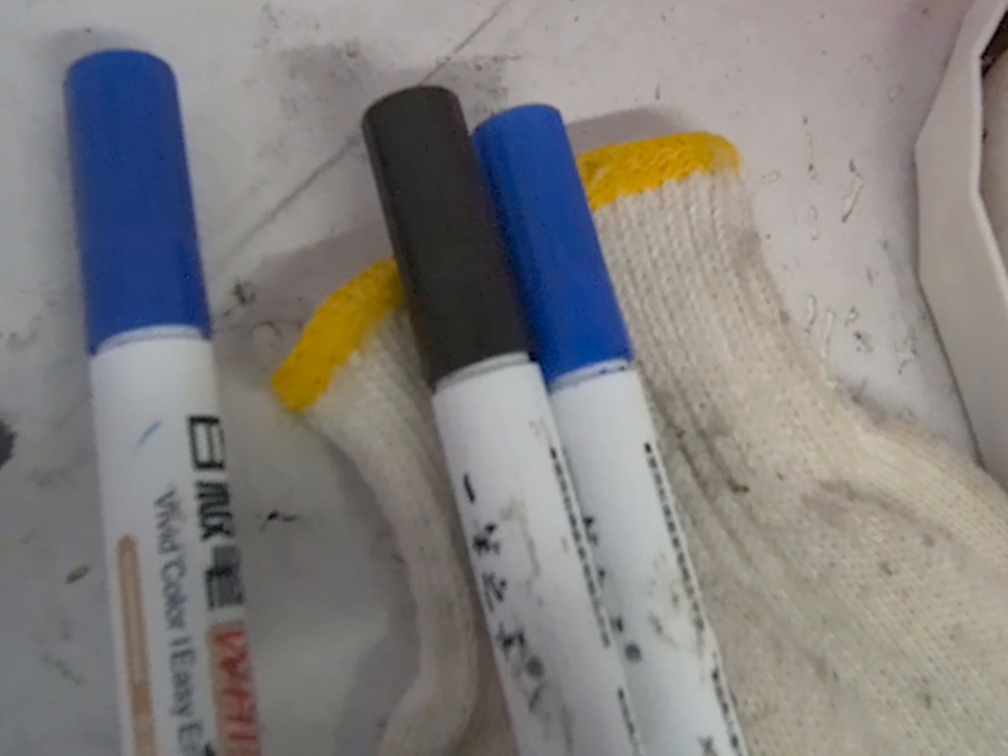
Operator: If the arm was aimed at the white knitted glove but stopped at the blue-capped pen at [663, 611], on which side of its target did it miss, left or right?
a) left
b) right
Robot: a)
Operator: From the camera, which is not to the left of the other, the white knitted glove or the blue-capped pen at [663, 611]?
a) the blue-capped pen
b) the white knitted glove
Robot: b)
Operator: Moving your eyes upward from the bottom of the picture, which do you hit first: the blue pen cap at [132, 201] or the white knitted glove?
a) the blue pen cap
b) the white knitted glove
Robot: b)
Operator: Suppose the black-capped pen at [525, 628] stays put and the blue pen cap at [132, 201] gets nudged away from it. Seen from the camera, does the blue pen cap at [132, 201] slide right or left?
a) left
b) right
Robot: a)
